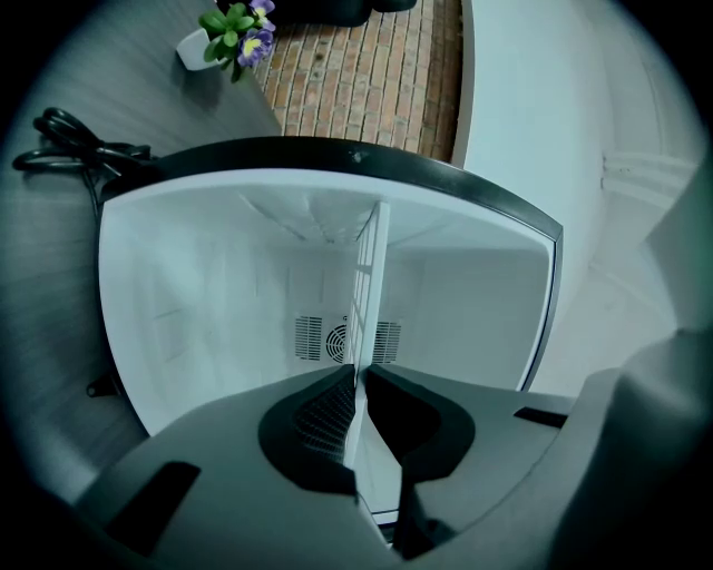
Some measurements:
Find which of the spot at (241, 195) and the spot at (453, 266) lies farther from the camera. the spot at (453, 266)
What's the z-distance of the spot at (470, 235) from the camera? No need to be exact. Don't use digits. one hundred thirty-two millimetres
What distance is the spot at (402, 153) from the camera at? No need to be exact. Don't use digits. seventy-seven millimetres
Any idea how far the spot at (402, 153) is from the spot at (251, 375)? No need to be exact. Don't use digits. four hundred thirty millimetres
Let me know whether the spot at (251, 375) is farther from the camera than 600 millimetres. Reply YES or NO. NO
Compute the depth of the spot at (250, 256) in camera coordinates. No need to be exact. Don't use digits. two hundred sixty-eight millimetres
Check whether the distance from the camera to the spot at (306, 251) exceeds 200 millimetres. Reply YES or NO. YES
